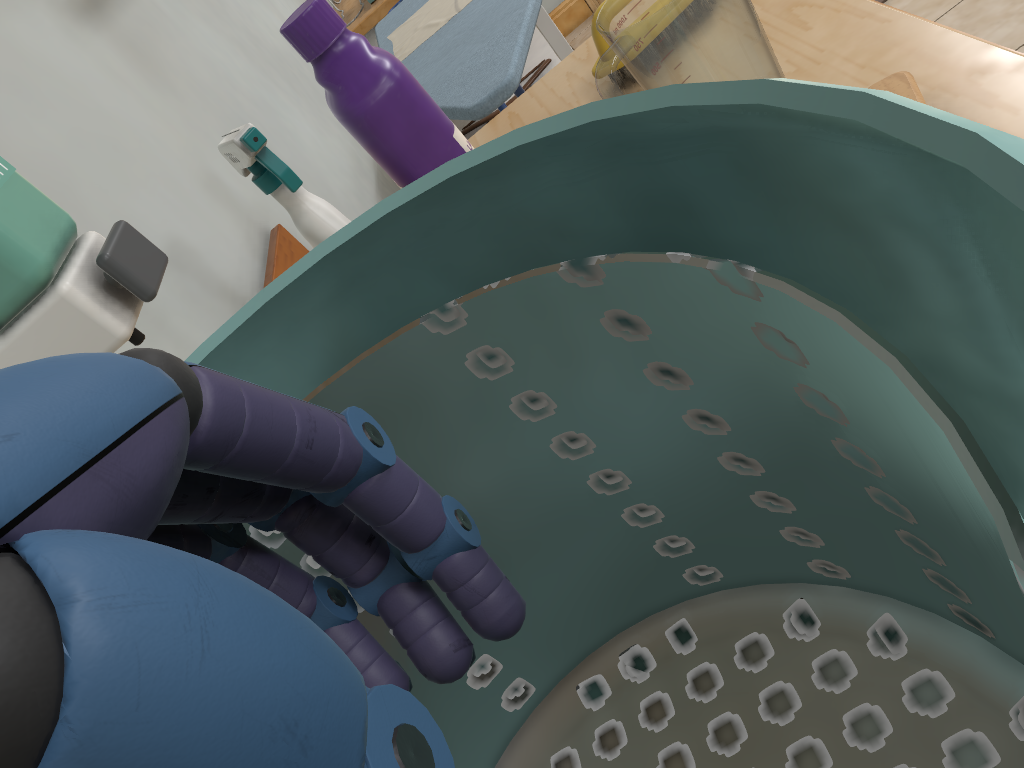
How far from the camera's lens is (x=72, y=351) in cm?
54.5

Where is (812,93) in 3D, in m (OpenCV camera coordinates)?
(0.051, -0.050, 0.146)

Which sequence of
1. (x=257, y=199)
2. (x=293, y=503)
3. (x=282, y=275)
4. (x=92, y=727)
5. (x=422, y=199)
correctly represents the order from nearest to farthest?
(x=92, y=727)
(x=293, y=503)
(x=422, y=199)
(x=282, y=275)
(x=257, y=199)

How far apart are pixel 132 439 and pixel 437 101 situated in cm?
153.7

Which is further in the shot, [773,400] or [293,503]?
[773,400]

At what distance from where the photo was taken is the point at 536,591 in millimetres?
329

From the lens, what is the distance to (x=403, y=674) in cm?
20.3

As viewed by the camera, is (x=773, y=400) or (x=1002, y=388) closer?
(x=1002, y=388)

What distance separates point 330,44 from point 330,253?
27.43 inches

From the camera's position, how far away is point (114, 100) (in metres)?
1.053

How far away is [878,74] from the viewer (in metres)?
0.690

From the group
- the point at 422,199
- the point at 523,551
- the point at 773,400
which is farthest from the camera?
the point at 523,551

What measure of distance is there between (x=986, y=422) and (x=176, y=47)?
1444mm

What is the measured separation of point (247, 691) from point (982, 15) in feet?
8.563

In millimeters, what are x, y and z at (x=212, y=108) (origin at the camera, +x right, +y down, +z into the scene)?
(-468, -431, 1339)

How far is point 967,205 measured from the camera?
0.147m

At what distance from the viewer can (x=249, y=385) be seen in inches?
5.88

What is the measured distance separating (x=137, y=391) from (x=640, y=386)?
160 mm

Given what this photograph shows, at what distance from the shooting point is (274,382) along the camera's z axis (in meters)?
0.290

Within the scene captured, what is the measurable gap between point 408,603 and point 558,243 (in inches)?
4.50

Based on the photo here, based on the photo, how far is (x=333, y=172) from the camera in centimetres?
170.8

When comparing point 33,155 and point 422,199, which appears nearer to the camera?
point 422,199

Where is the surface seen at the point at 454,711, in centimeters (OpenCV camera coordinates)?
(-2.2, 12.8, 33.4)
